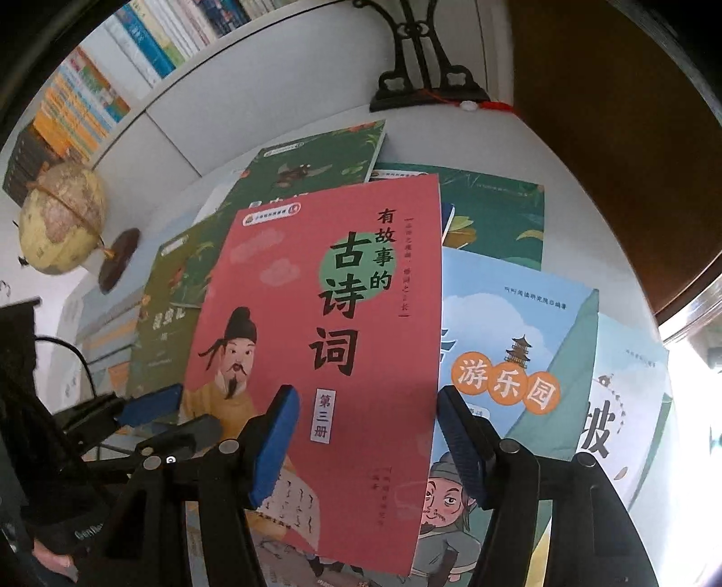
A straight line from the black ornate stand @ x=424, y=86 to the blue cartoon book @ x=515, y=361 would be 33.5 cm long.
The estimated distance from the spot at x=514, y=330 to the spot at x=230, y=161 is 43.7 cm.
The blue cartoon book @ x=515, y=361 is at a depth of 11.8 cm.
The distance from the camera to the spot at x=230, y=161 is 34.6 cm.
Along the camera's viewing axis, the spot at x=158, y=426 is 17.5 cm out.
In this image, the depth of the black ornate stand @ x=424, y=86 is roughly 24.8 cm.
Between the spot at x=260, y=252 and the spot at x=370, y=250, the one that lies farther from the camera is the spot at x=260, y=252.
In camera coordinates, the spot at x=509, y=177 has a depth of 18.6 cm.
